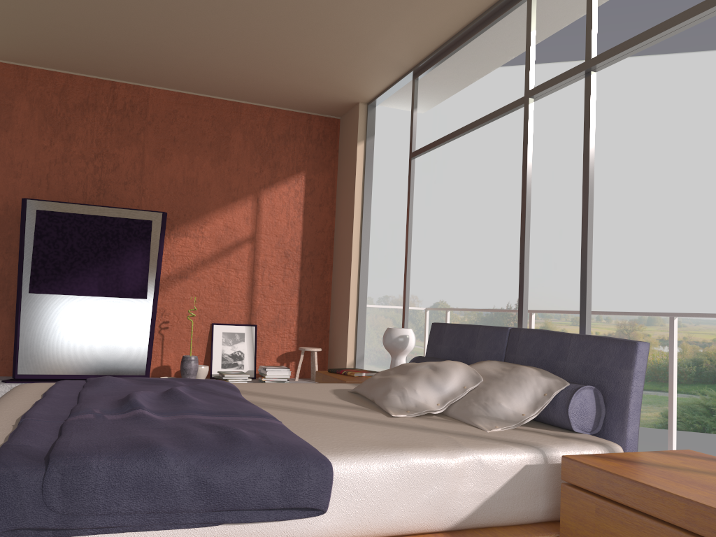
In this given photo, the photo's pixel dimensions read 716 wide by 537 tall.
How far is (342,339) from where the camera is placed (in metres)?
6.36

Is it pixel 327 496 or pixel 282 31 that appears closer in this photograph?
pixel 327 496

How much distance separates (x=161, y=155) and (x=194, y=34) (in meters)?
1.57

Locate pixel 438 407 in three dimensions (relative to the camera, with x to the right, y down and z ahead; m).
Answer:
(0.35, 0.59, 2.65)

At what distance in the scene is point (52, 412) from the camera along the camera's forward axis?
7.28ft

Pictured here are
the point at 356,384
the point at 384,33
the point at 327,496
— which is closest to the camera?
the point at 327,496

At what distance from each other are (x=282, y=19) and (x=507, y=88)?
65.0 feet

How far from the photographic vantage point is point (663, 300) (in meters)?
20.7

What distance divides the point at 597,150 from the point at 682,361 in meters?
7.64

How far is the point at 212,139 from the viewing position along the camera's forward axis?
6391 mm

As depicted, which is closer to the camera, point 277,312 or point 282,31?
point 282,31

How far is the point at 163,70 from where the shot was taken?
5785 mm

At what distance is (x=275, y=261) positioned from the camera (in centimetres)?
657

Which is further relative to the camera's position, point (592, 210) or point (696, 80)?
point (696, 80)

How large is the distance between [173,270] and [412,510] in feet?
15.7

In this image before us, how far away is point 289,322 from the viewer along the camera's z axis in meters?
6.59

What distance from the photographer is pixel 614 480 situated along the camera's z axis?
179 centimetres

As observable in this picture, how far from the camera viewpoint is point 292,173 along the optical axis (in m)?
6.69

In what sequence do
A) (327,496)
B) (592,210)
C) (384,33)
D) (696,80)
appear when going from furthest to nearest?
(696,80)
(384,33)
(592,210)
(327,496)

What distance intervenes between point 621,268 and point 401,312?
788cm

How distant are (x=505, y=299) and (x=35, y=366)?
18826mm

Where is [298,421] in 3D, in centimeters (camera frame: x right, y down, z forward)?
(-22, 58, 236)

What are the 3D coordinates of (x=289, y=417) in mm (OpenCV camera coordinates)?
(-269, 588, 2443)
